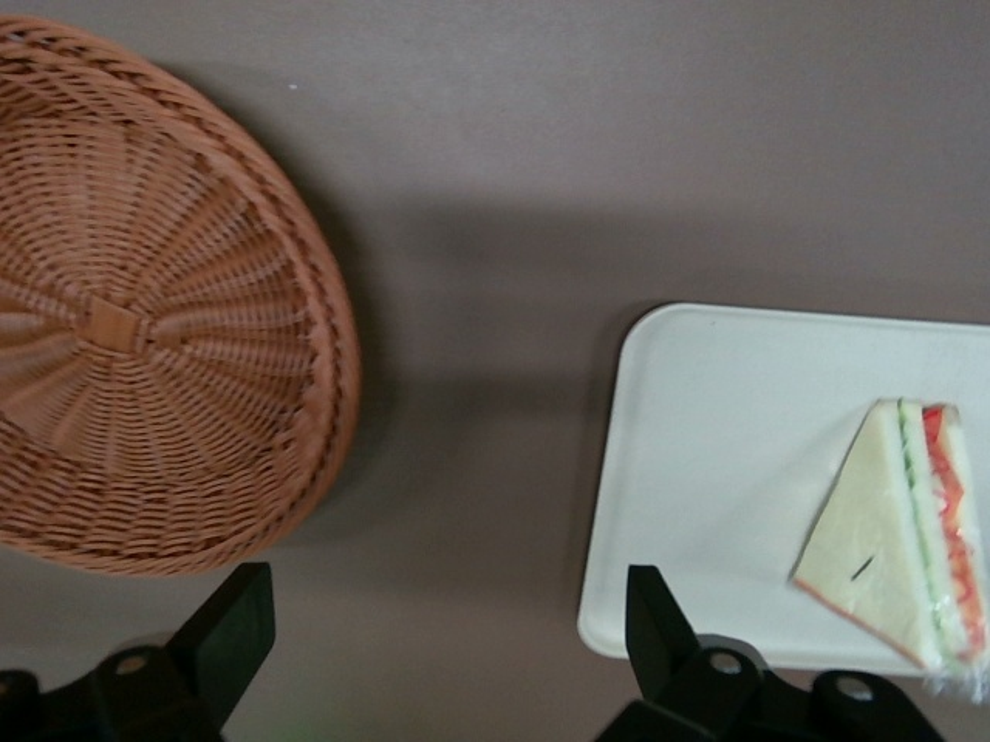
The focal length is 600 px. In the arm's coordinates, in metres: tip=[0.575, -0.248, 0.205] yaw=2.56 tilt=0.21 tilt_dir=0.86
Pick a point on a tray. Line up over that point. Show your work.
Tray: pixel (696, 449)
Going straight down, the gripper lands at: (485, 340)
Gap right in the picture ~ 0.133 m
Gap up in the picture ~ -0.073 m
Picture right, in the arm's axes = (cos(yaw), sin(yaw)) = (cos(2.56), sin(2.56)) = (-0.836, 0.549)
Picture up, in the arm's axes = (-sin(yaw), cos(yaw)) = (-0.549, -0.836)
Move = gap right * picture right + gap up * picture up = 0.133 * (-0.836, 0.549) + (-0.073) * (-0.549, -0.836) = (-0.071, 0.134) m
Target = tip + move = (0.575, -0.248) + (-0.071, 0.134) = (0.504, -0.114) m
Length of the move = sqrt((-0.071)**2 + 0.134**2) = 0.152 m
Lined up already (within 0.02 m)? 0.152 >= 0.02, so no
